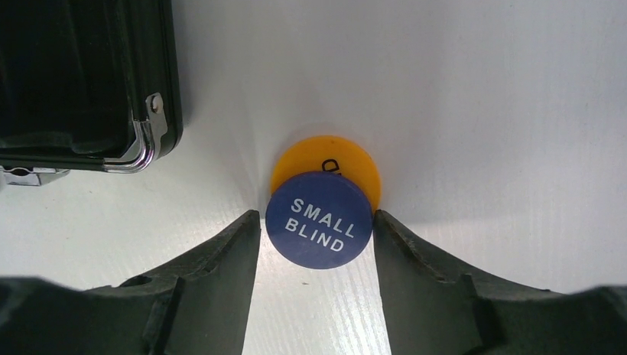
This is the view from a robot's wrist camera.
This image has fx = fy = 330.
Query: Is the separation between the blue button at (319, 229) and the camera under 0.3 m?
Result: Yes
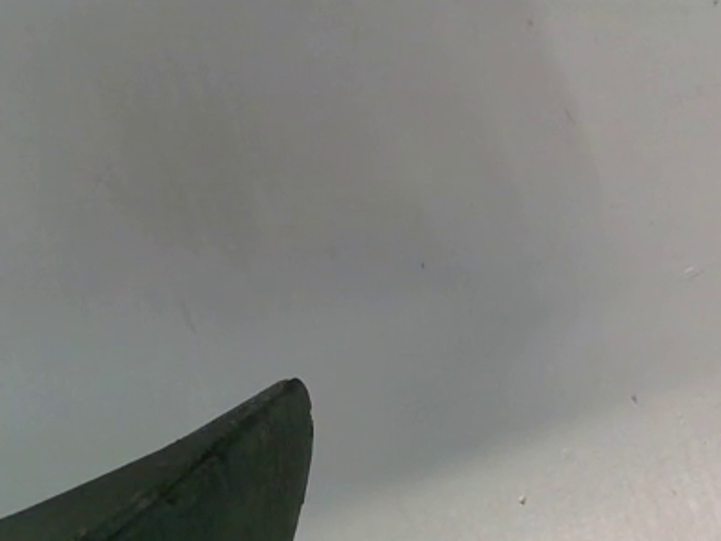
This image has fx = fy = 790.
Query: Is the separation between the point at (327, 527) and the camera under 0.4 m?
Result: Yes
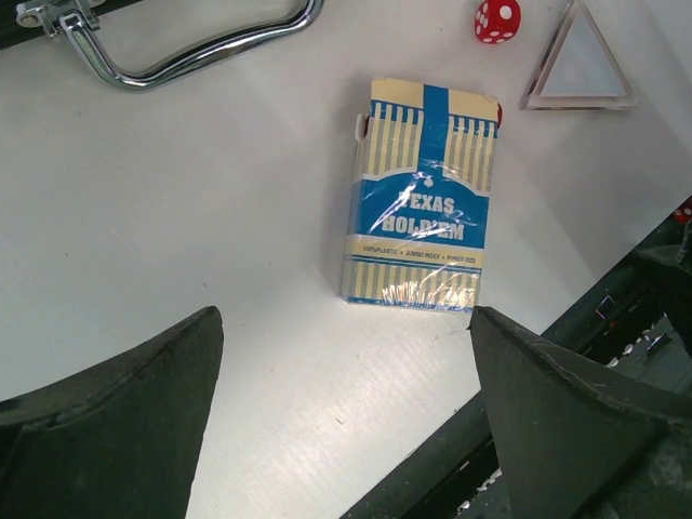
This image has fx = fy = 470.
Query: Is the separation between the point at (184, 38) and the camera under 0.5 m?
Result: Yes
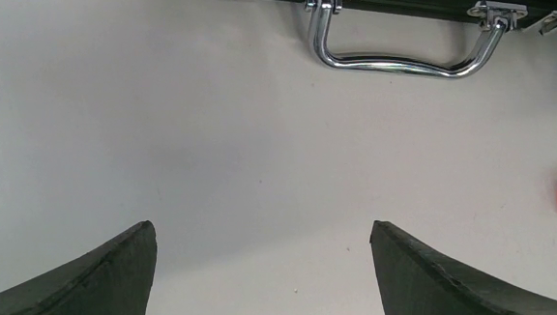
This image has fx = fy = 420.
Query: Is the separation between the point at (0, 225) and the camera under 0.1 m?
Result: No
